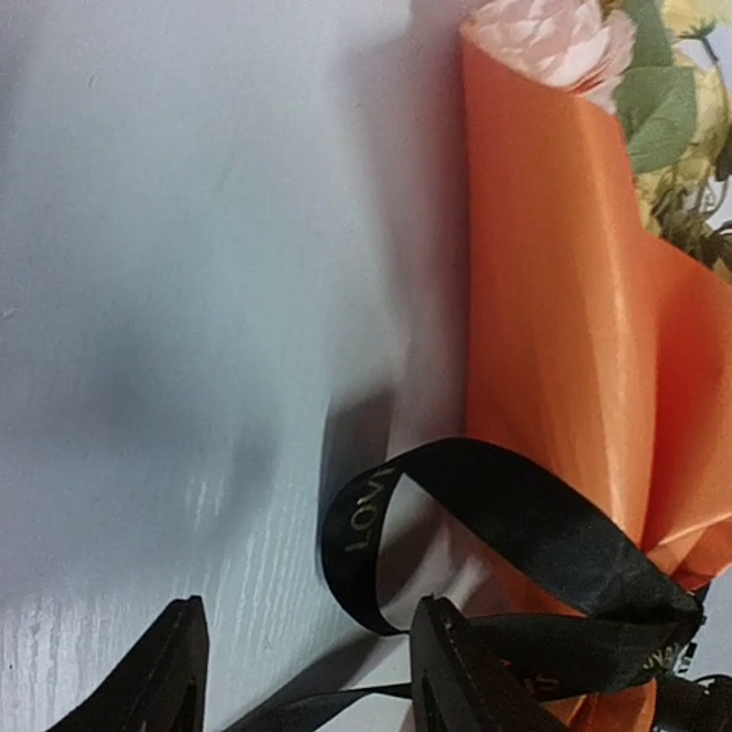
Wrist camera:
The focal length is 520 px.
To aim the arm at the orange paper at pixel [622, 366], jog it 7 cm right and 4 cm up.
Along the camera's viewing axis, the orange paper at pixel [622, 366] is 10 cm out.
